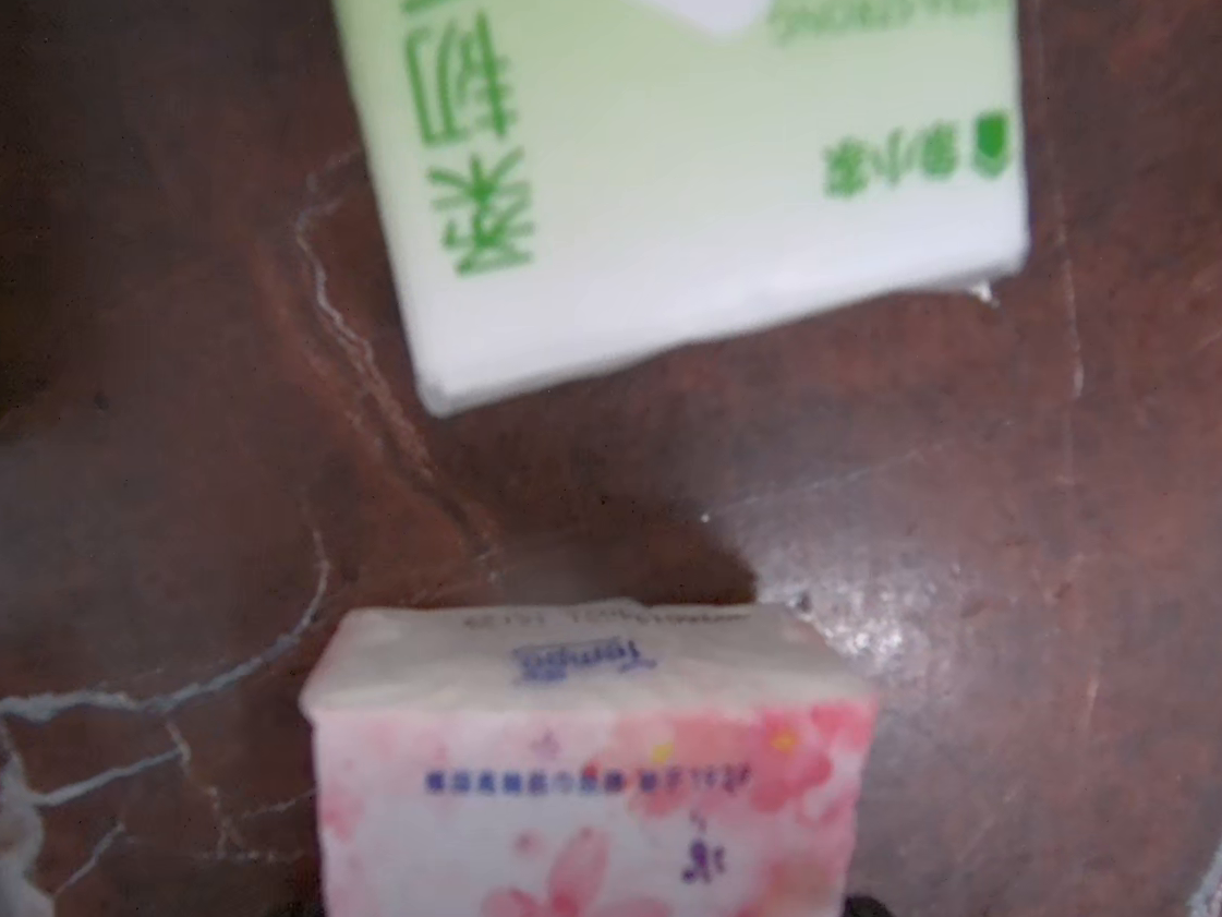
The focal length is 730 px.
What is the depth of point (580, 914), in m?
0.067
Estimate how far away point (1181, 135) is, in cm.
8.5
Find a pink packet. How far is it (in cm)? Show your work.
Location: (592, 835)
Endpoints: (323, 891), (845, 891)
Size in pixels = 845 - 323 = 522 px
Physical size ≈ 4.9 cm
Distance = focal length · physical size / size in pixels = 730 · 4.9 / 522 = 6.9 cm
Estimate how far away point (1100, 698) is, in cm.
10.3
